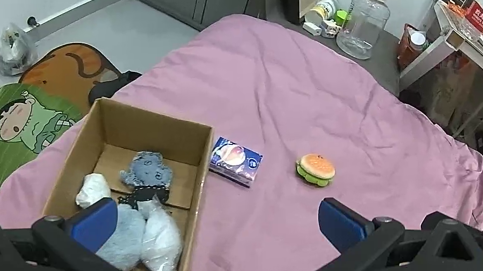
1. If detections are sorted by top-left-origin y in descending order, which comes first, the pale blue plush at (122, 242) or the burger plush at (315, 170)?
the pale blue plush
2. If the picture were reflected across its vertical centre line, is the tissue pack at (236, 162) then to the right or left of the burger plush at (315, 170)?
right
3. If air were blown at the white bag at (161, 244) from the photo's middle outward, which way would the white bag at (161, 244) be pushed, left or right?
left
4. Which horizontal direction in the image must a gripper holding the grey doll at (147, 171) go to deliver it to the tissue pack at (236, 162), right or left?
right
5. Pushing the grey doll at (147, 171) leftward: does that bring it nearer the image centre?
no
